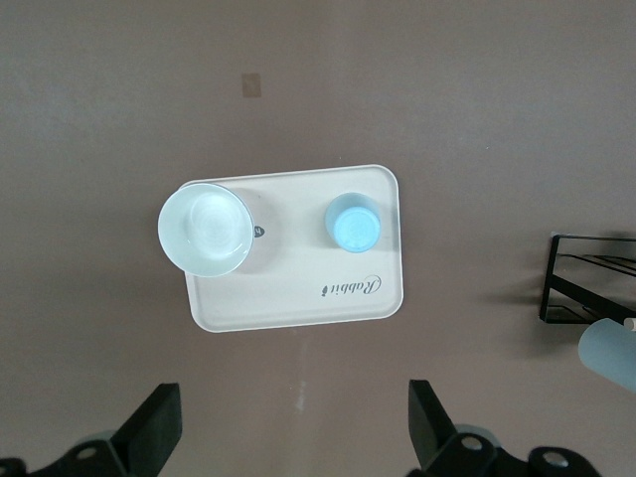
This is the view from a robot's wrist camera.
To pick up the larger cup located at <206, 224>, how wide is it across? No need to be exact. 12 cm or so.
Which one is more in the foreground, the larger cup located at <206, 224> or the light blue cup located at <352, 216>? The light blue cup, by the look of it.
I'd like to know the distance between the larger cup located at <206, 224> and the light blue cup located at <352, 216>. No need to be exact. 20 cm or so.
